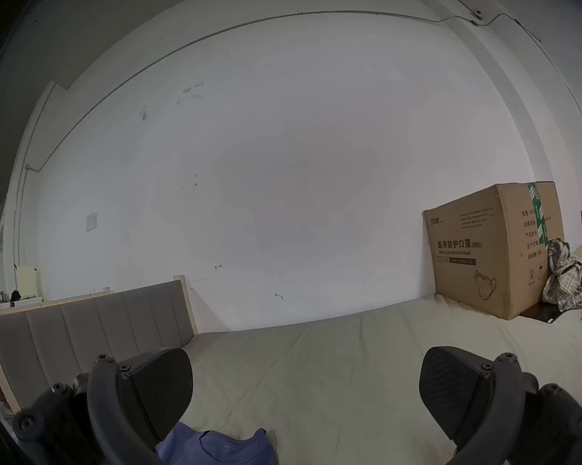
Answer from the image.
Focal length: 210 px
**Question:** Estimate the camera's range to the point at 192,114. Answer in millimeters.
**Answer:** 1334 mm

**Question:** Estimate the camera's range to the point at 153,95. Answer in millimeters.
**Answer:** 1441 mm

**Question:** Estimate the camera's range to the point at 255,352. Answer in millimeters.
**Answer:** 784 mm

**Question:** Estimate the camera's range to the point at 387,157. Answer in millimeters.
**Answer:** 1119 mm

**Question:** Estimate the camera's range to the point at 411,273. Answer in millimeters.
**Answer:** 1050 mm

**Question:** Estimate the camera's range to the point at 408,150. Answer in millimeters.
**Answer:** 1102 mm

